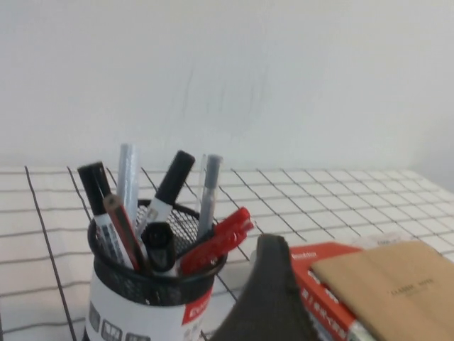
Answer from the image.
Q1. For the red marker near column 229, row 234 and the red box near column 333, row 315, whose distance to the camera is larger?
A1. The red box

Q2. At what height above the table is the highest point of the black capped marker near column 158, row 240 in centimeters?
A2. 13.8cm

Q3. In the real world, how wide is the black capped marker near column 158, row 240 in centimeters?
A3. 1.6cm

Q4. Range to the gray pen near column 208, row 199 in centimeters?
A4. 30.1cm

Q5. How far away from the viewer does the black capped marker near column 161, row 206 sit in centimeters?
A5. 30.6cm

